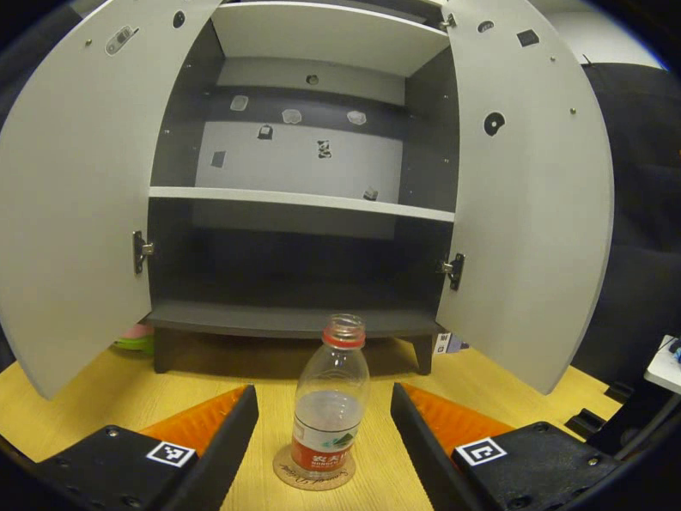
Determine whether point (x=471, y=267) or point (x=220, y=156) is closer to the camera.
point (x=471, y=267)
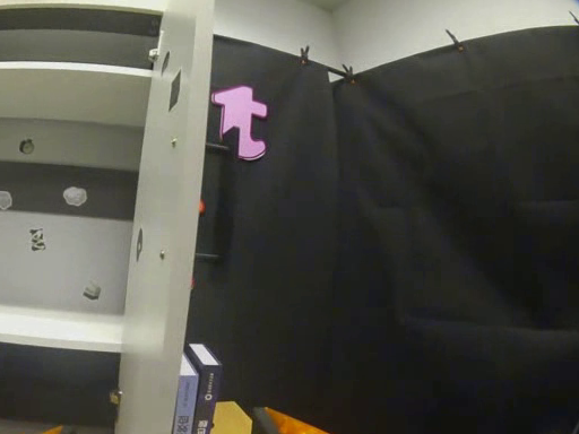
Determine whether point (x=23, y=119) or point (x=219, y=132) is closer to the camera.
point (x=23, y=119)
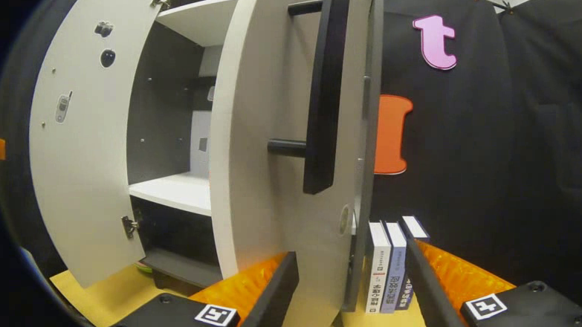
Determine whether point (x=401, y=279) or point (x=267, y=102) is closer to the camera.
point (x=267, y=102)
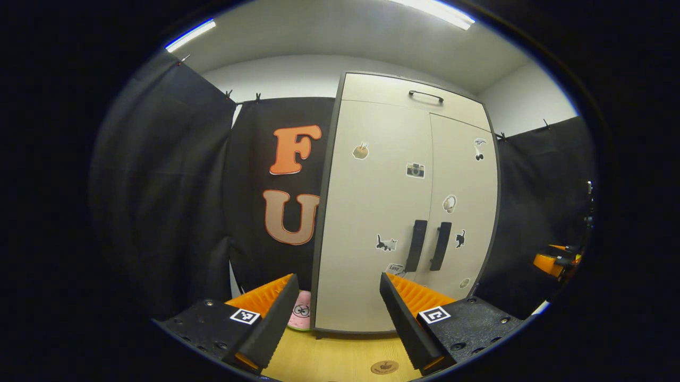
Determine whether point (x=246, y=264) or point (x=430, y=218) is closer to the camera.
point (x=430, y=218)
